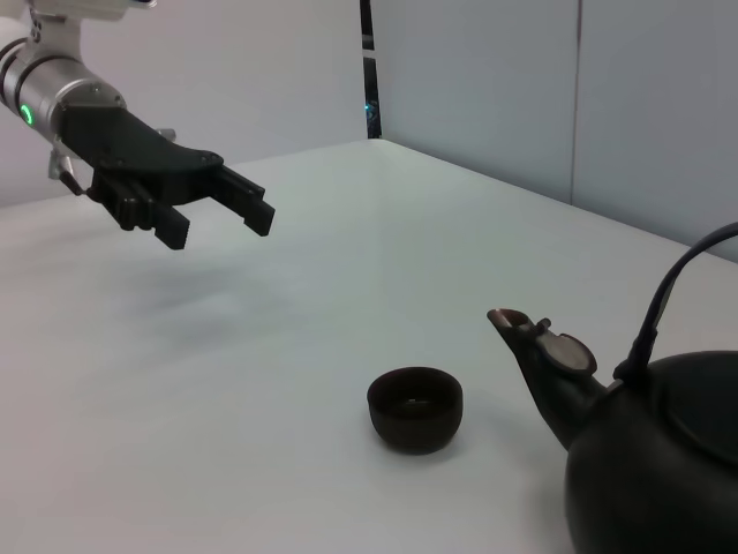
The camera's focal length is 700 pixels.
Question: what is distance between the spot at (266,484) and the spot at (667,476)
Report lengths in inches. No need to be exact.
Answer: It's about 8 inches.

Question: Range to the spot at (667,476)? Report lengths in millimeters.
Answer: That's 229 millimeters.

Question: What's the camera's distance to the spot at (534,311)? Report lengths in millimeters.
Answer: It's roughly 504 millimeters from the lens.

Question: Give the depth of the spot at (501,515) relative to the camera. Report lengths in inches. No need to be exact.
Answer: 13 inches from the camera.

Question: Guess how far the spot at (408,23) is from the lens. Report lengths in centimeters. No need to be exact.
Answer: 89 centimeters from the camera.

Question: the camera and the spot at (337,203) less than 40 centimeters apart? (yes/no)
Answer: No.

